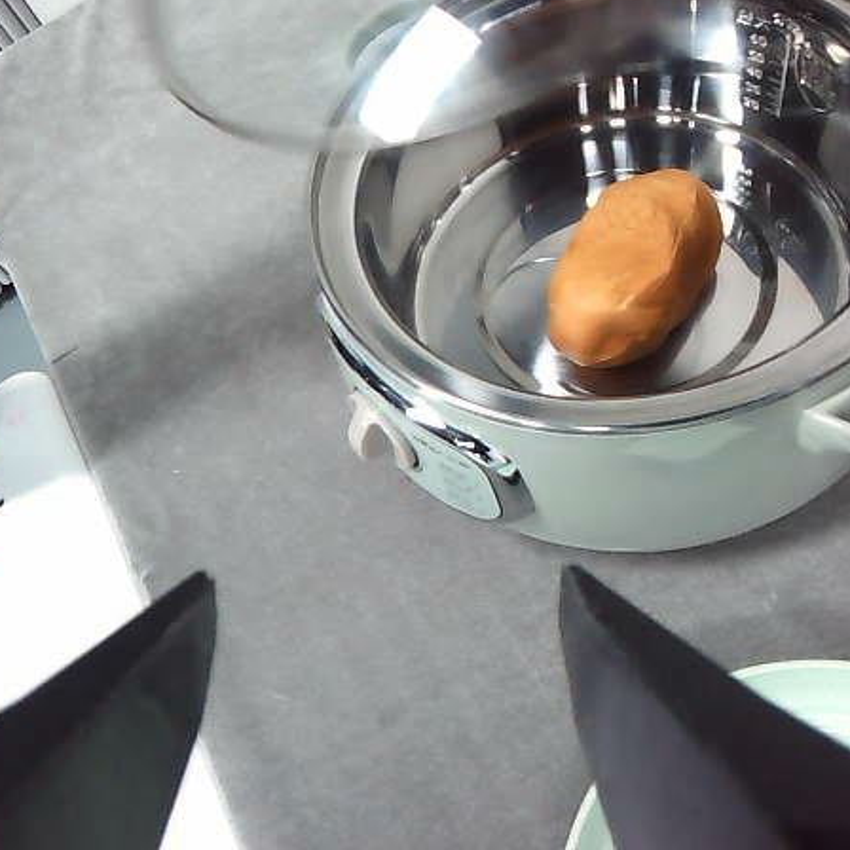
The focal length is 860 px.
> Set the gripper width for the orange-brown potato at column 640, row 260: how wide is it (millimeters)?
The orange-brown potato at column 640, row 260: about 56 mm.
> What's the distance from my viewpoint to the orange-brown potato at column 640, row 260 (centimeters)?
That's 33.3 cm.
